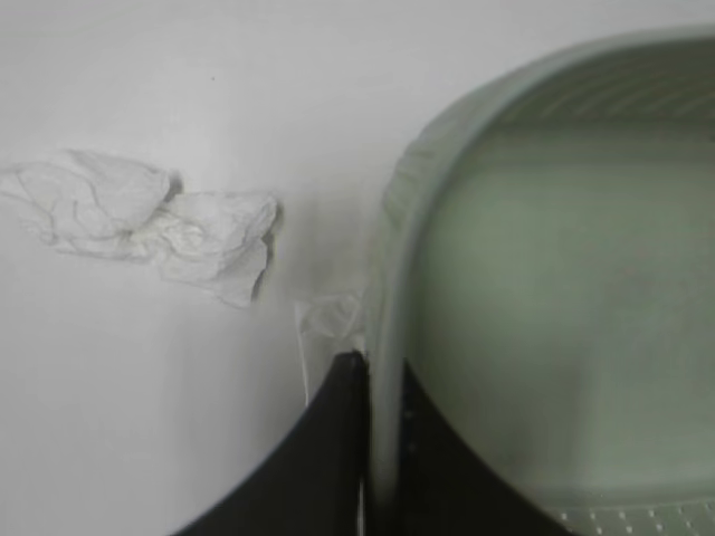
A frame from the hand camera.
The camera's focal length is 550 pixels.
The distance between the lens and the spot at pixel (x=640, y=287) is 175mm.
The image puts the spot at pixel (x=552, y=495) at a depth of 180mm.
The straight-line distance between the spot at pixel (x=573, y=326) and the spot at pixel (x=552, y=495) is 56mm.
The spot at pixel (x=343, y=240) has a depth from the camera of 227mm.
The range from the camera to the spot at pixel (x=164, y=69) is 211mm.
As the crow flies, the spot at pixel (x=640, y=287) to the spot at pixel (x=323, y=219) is 118mm.
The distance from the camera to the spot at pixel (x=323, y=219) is 225mm.
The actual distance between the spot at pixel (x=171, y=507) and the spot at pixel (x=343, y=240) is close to 125mm.
